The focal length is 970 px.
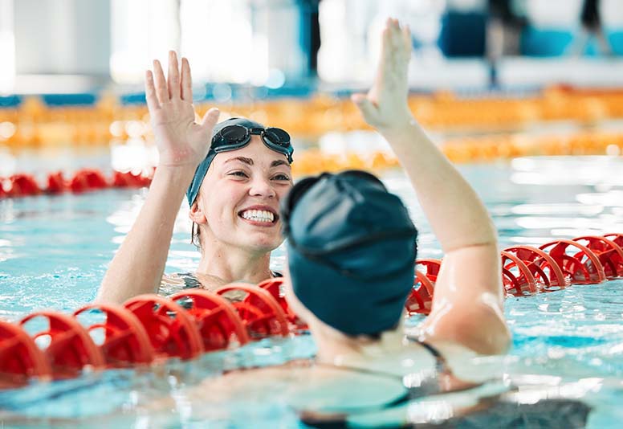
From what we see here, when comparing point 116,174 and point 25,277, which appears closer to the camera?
point 25,277

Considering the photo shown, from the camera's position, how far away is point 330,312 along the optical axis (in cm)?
200

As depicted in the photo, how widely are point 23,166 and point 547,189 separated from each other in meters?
5.39

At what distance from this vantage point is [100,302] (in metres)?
3.02

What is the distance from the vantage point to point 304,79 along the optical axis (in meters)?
27.8

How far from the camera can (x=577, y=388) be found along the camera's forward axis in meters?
2.54

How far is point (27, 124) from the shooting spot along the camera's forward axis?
13.7 m

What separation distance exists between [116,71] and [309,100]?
11.7m

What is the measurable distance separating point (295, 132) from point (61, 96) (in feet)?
12.7

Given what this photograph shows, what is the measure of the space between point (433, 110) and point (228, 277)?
14317 mm

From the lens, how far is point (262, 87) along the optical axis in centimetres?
2102

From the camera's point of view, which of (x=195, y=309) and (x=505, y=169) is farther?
(x=505, y=169)

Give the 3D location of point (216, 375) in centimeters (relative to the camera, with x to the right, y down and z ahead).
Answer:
(-25, 42, 251)

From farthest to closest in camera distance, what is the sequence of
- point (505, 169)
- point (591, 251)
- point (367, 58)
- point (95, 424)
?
point (367, 58), point (505, 169), point (591, 251), point (95, 424)

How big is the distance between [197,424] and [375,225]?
0.64m

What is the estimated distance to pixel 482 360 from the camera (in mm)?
2365

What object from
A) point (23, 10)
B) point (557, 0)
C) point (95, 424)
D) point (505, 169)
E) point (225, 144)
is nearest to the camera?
point (95, 424)

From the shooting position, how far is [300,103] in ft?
60.9

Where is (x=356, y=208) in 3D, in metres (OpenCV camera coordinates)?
(0.09, -0.01, 1.96)

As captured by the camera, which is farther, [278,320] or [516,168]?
[516,168]

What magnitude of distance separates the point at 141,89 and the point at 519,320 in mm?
15331

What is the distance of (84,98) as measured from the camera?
1573 centimetres

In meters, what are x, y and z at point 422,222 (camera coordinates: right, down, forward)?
(0.77, 0.05, 6.67)
